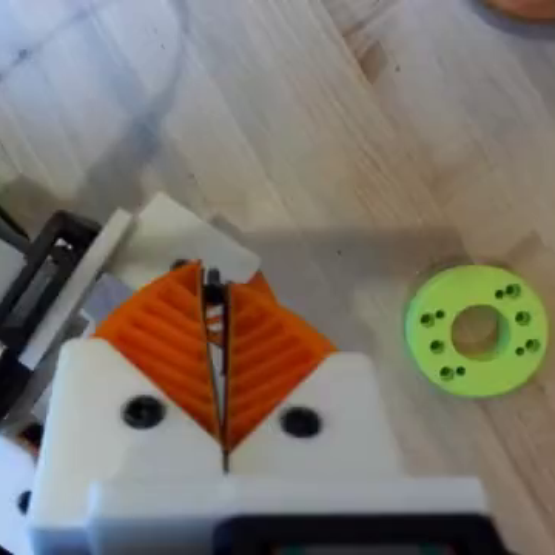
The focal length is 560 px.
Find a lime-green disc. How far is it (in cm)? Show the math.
Pixel: (477, 330)
Opposite edges: (406, 331), (548, 331)
Apparent span = 548 - 406 = 142 px
Real span ~ 9.0 cm
Distance from the camera = focal length * real span / apparent span = 560 * 9.0 / 142 = 35.5 cm
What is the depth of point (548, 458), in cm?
39.2
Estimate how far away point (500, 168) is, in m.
0.38
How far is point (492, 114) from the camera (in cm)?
38.1
